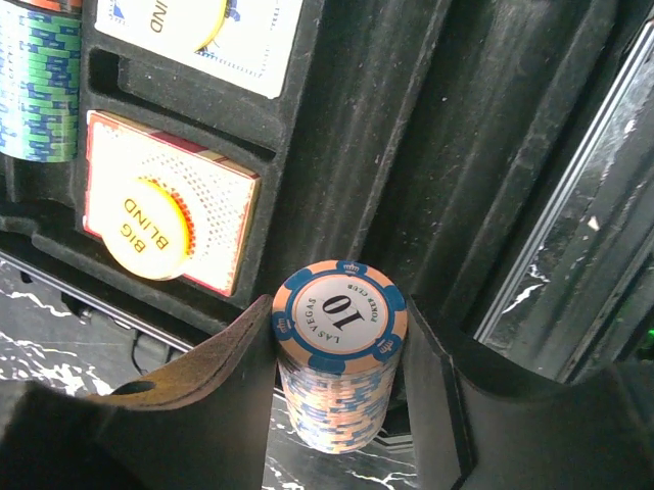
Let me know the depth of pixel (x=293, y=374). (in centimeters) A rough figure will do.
The camera depth at pixel (x=293, y=374) is 13 cm.
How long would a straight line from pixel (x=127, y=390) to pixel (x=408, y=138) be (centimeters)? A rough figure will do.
Measured point to point, pixel (x=127, y=390) and pixel (x=408, y=138) are 14 cm apart.
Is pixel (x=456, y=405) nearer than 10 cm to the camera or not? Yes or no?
Yes.
